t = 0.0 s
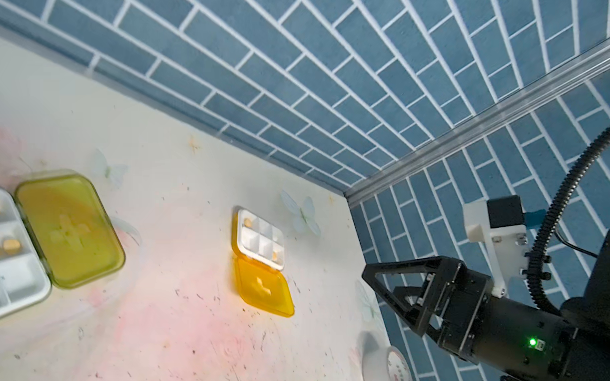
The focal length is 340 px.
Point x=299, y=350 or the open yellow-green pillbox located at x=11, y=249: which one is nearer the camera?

open yellow-green pillbox located at x=11, y=249

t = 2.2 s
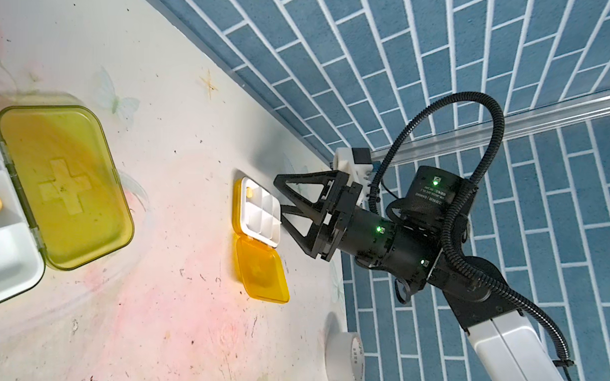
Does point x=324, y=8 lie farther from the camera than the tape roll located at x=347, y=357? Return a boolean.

False

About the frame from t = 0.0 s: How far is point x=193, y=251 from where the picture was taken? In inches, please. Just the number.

15.4

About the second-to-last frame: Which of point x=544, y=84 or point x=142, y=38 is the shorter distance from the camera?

point x=142, y=38

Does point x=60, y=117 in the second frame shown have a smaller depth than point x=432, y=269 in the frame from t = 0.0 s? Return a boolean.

True

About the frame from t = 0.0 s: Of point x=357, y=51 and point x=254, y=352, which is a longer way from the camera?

point x=357, y=51

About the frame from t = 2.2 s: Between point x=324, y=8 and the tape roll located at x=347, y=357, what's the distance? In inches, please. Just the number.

19.3

